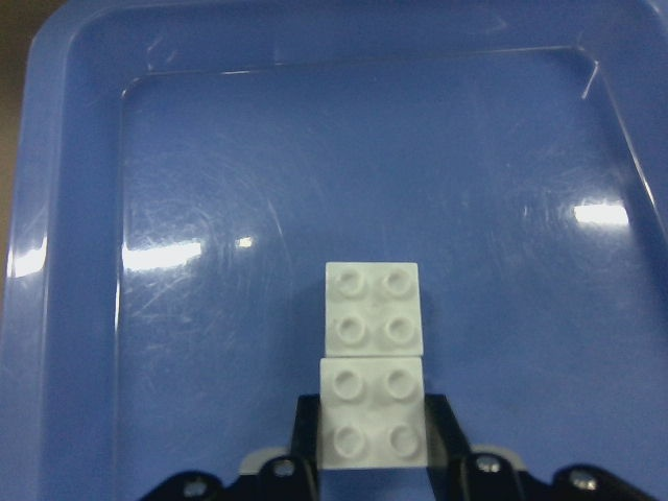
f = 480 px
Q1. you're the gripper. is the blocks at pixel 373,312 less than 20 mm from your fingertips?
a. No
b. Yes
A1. a

